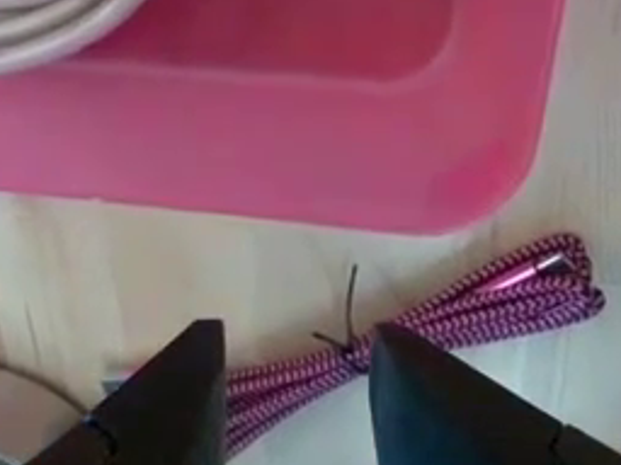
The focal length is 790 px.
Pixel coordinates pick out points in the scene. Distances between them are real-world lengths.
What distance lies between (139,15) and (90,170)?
0.062 metres

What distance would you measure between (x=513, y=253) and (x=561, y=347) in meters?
0.037

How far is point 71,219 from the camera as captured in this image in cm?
23.8

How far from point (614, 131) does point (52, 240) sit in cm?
16.6

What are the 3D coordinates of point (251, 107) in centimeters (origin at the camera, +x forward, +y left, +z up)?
(20.6, 1.6, 3.3)

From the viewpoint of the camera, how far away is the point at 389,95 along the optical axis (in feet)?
0.688

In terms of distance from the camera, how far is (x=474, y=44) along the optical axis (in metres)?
0.203

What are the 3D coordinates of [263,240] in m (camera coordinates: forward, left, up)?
(0.236, 0.015, -0.003)

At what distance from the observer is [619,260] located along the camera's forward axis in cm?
22.8

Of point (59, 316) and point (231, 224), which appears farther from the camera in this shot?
point (59, 316)

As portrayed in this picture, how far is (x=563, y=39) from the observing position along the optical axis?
0.203 m

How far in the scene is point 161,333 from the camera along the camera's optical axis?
0.254 meters

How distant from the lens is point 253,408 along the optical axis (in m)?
0.247

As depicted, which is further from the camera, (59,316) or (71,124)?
(59,316)

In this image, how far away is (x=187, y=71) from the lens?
21.4 centimetres

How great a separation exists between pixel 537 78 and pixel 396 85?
6.9 cm

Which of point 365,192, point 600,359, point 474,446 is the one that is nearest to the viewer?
point 474,446
